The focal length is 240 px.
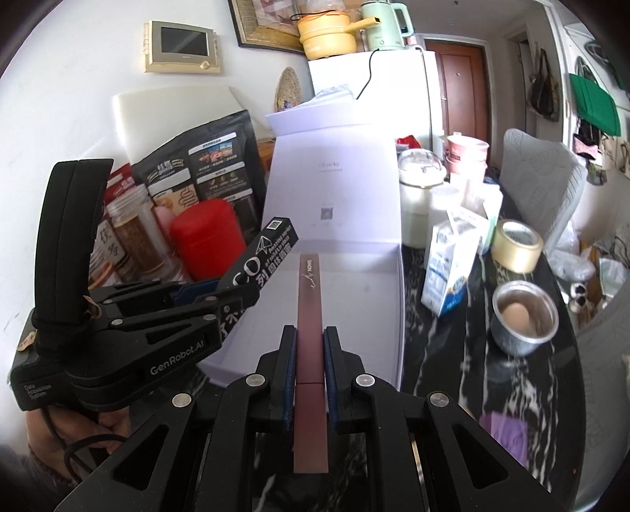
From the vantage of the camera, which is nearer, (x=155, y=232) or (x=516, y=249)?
(x=155, y=232)

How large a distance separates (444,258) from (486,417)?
0.187 meters

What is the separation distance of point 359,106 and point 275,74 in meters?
0.599

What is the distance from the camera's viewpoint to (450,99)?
241.2 cm

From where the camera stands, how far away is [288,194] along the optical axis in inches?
15.48

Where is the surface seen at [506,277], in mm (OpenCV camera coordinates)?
(327, 14, 305)

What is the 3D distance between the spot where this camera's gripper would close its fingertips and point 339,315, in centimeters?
19.9

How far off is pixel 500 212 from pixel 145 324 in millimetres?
689

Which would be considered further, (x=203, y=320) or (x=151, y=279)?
(x=151, y=279)

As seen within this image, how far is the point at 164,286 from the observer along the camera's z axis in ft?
0.517

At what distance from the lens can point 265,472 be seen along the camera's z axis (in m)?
0.178

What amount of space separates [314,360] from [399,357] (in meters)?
0.136

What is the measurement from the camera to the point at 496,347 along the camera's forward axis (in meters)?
0.227

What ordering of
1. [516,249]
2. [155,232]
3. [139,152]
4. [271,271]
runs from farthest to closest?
[139,152], [516,249], [155,232], [271,271]

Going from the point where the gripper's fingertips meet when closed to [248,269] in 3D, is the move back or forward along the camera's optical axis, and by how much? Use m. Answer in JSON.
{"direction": "forward", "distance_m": 0.056}

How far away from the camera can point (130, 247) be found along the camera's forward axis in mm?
240

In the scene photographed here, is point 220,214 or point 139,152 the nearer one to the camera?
point 220,214

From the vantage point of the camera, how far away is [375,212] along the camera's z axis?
34.3 centimetres

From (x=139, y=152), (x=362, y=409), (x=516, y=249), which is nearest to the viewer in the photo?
(x=362, y=409)

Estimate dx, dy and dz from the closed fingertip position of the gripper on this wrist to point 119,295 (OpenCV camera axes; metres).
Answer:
(-0.139, -0.017, 0.007)

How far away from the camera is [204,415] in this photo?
0.060 m

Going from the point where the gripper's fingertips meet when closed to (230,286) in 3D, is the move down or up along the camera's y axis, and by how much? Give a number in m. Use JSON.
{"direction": "up", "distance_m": 0.024}

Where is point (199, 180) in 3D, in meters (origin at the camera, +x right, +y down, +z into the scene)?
(-0.187, -0.149, 0.360)

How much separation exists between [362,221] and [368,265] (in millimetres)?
69

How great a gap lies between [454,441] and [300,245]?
350 mm

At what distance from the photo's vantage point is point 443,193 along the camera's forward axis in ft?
0.919

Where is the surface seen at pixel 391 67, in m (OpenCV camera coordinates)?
(0.302, -0.747, 0.632)
